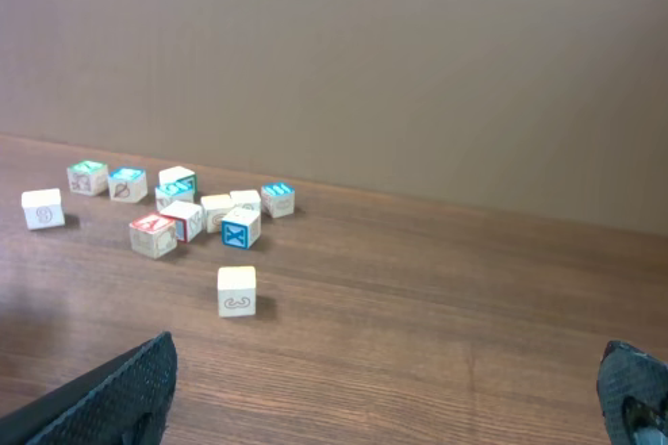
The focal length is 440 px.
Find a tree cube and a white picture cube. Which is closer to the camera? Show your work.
Tree cube: pixel (153, 229), depth ≈ 42.0 cm
White picture cube: pixel (237, 277), depth ≈ 36.7 cm
Comparison: 36.7 < 42.0
Answer: white picture cube
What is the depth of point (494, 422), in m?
0.31
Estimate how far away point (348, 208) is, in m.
0.58
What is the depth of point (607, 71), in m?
0.56
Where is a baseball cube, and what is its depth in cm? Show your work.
Location: (183, 213)
Opposite edges: (175, 202), (196, 233)
Span in the image = √((196 − 175)² + (233 − 202)²) = 37 px
Real span ≈ 4.1 cm
Distance = focal length × real span ÷ span in the image = 440 × 4.1 ÷ 37 = 48.8 cm
